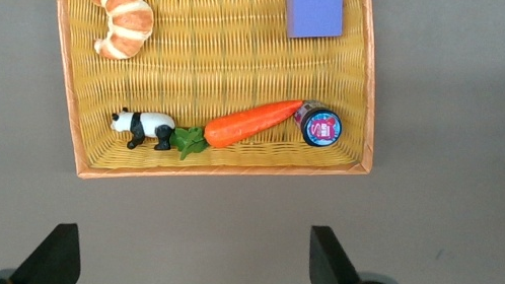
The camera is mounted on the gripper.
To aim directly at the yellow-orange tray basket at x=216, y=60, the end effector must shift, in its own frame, up.
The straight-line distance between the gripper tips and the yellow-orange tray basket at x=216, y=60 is 41.3 centimetres.
